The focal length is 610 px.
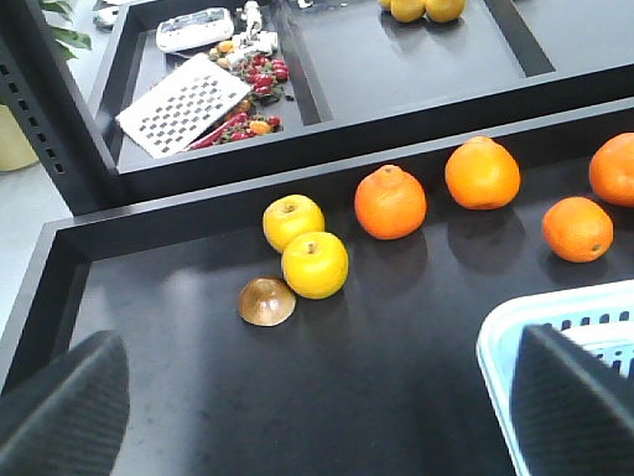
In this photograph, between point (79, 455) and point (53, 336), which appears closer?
point (79, 455)

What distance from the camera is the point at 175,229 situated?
85.9 cm

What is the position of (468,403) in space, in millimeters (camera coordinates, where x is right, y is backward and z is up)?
(151, -617, -164)

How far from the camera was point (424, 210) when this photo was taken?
777 mm

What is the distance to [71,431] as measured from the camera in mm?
96

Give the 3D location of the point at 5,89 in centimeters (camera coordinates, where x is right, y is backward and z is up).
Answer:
(-36.7, -72.7, 17.5)

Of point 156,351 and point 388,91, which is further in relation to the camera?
point 388,91

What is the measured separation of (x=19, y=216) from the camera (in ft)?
6.97

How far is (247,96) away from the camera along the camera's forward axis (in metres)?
1.08

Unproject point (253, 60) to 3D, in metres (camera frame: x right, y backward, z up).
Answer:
(-0.125, -1.194, 0.349)

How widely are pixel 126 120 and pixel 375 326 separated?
67.0 centimetres

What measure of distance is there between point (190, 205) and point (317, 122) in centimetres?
30.2

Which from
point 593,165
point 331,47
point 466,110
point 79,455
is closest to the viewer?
point 79,455

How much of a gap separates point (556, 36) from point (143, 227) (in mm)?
808

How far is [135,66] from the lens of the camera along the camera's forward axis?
131.6 centimetres

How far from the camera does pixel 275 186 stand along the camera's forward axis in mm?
829

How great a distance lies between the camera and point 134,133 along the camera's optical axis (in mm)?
1096

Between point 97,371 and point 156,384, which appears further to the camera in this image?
point 156,384

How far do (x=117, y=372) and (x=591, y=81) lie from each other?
93.4 cm

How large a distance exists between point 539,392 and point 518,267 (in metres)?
0.65

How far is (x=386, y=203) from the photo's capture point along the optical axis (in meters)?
0.76

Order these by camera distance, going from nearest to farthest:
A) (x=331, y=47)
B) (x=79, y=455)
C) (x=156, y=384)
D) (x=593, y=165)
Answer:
1. (x=79, y=455)
2. (x=156, y=384)
3. (x=593, y=165)
4. (x=331, y=47)

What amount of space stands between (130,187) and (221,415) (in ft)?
1.36
